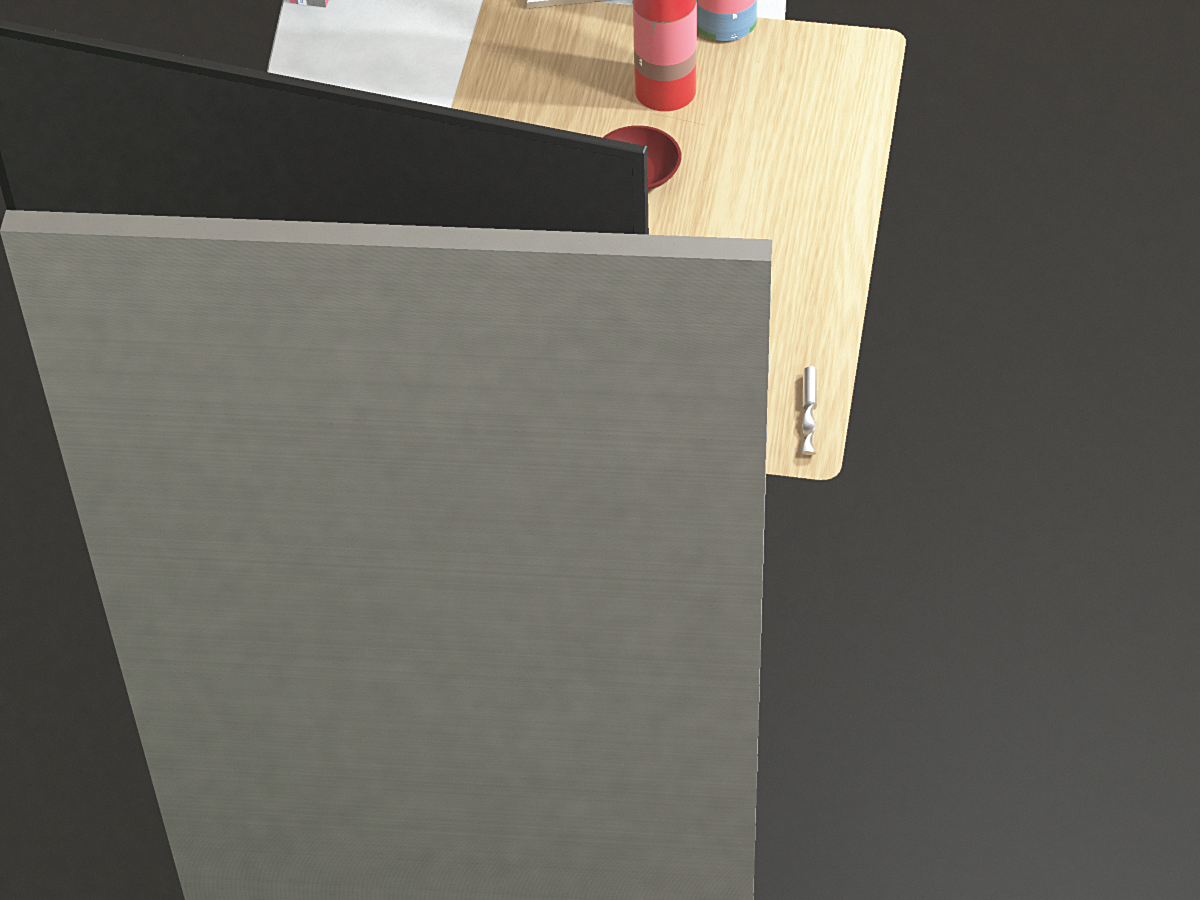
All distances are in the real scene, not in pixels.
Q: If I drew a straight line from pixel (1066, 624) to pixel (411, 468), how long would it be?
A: 4.4 feet
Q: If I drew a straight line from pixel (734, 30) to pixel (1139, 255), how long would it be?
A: 3.3 feet
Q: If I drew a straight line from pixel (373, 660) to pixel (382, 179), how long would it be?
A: 1.4 feet
